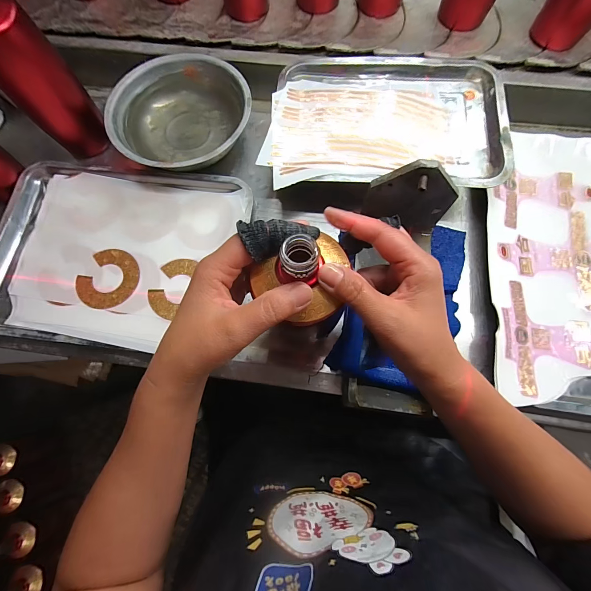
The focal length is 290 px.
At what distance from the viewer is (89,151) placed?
1.517 ft

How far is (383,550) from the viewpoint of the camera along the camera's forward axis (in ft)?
0.64

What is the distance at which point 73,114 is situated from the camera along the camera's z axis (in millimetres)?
408

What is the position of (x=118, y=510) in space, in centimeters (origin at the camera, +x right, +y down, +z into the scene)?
(-14.0, 17.1, 23.3)

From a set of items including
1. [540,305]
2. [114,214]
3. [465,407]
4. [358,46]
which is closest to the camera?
[465,407]

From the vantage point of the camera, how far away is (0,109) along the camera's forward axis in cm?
48.2

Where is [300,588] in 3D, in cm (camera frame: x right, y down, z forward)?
(0.3, 17.9, 18.0)

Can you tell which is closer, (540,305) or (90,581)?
(90,581)

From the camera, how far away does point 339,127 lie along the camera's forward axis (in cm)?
40.9

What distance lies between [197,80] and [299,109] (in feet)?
0.59

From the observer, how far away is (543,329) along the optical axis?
364mm

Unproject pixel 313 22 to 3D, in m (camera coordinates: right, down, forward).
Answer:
(0.030, -0.455, 0.490)

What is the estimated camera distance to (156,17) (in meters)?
0.51

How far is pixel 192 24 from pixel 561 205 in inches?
25.35

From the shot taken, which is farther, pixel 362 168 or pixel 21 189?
pixel 21 189

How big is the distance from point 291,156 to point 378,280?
239 millimetres

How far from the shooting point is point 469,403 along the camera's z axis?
212 millimetres

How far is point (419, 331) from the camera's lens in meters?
0.20

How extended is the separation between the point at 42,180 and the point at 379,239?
50.6cm

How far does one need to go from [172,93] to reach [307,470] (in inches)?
22.19

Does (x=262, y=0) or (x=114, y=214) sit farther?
(x=262, y=0)

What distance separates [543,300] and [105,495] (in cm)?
50.7

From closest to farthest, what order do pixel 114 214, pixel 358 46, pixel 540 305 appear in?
1. pixel 540 305
2. pixel 114 214
3. pixel 358 46
